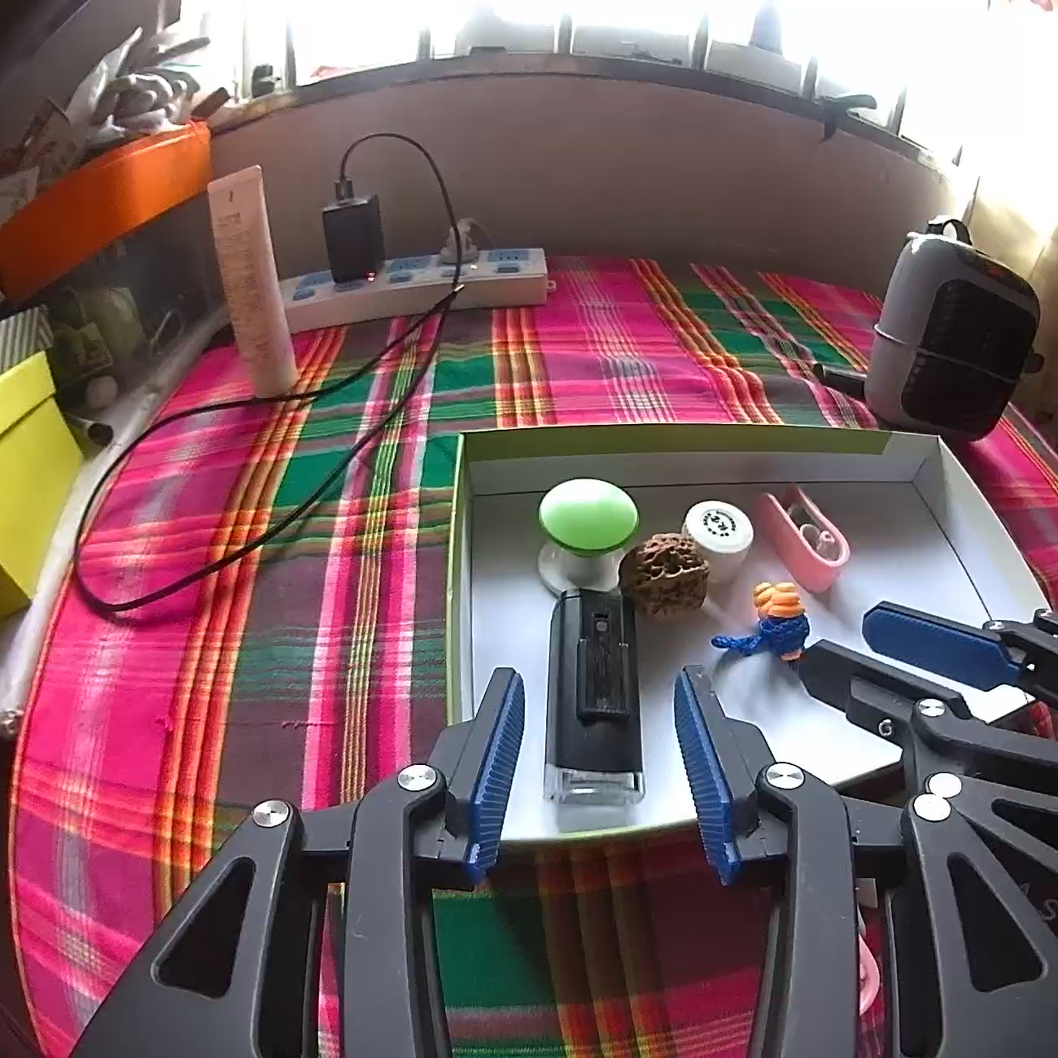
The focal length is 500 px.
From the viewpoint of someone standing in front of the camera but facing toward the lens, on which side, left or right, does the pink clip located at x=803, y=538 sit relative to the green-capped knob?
left

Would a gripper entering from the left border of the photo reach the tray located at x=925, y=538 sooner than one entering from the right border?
no

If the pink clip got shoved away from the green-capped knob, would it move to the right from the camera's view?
yes

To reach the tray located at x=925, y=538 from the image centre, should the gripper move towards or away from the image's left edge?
away from

